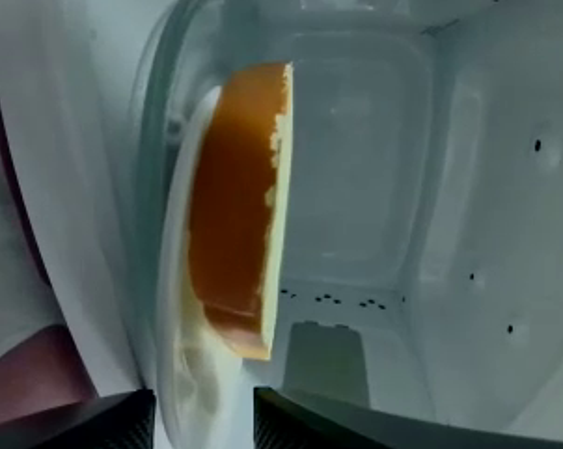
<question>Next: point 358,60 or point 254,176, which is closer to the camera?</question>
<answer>point 254,176</answer>
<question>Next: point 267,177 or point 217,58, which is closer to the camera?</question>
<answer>point 267,177</answer>
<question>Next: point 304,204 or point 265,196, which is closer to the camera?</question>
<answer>point 265,196</answer>
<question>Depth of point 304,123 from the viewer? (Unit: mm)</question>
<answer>285mm</answer>
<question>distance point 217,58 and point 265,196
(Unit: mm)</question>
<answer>99mm</answer>
